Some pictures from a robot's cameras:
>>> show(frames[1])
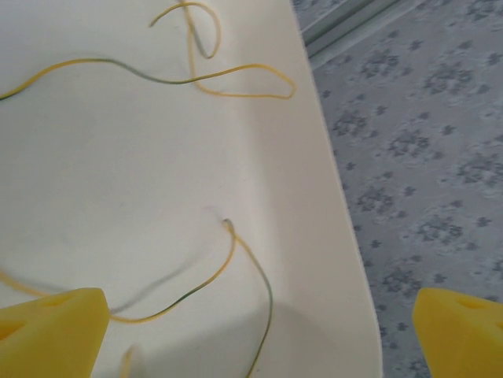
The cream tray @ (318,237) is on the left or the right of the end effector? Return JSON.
{"answer": "right"}
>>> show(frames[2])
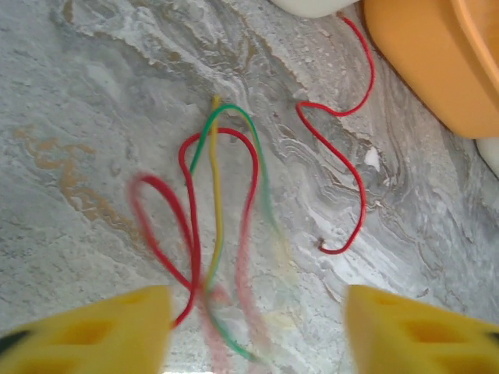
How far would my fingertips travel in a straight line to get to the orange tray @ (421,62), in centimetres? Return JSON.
{"answer_cm": 23.4}
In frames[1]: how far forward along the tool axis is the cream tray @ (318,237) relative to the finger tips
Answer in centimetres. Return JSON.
{"answer_cm": 13.3}
